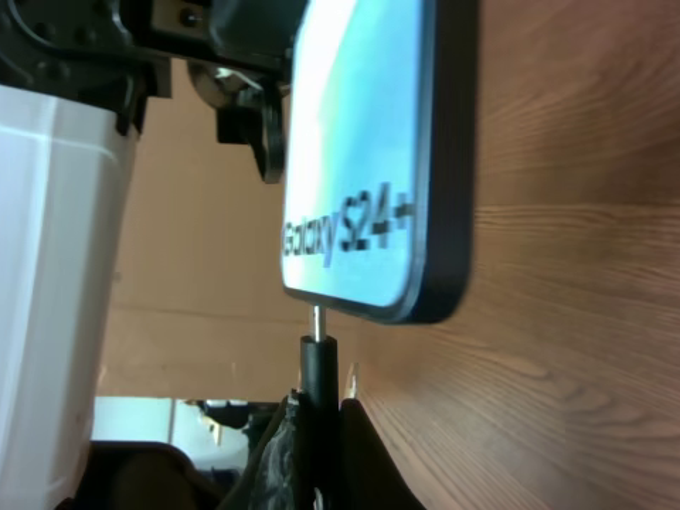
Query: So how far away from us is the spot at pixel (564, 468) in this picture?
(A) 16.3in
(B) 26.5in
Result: A
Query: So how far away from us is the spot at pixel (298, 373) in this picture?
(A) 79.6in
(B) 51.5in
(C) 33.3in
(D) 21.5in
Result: C
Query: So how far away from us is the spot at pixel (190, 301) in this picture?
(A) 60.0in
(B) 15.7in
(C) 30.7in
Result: C
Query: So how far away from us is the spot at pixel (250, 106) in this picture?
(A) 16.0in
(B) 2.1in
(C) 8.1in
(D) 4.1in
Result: C
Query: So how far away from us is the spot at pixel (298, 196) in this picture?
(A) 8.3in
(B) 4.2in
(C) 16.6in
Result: B
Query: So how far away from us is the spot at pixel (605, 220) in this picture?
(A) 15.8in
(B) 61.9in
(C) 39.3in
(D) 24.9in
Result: A
